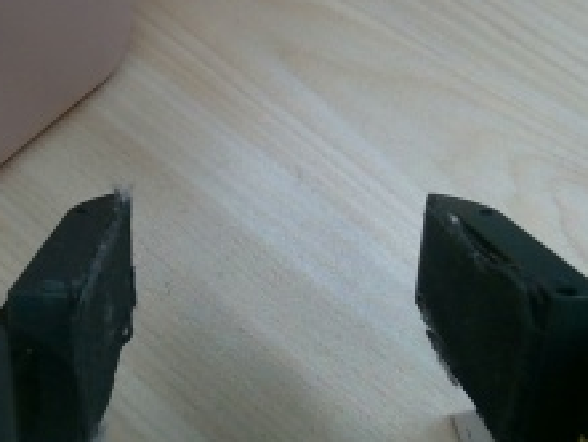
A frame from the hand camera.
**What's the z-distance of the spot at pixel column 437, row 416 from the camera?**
Roughly 14.1 cm

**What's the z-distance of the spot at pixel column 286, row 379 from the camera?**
Roughly 13.6 cm

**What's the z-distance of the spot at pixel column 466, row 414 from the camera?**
Roughly 14.2 cm

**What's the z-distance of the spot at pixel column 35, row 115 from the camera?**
Roughly 13.9 cm

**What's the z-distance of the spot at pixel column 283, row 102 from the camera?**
Roughly 16.7 cm

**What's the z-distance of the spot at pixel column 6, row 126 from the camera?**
Roughly 13.1 cm

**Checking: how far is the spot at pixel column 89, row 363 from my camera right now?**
Roughly 7.3 cm

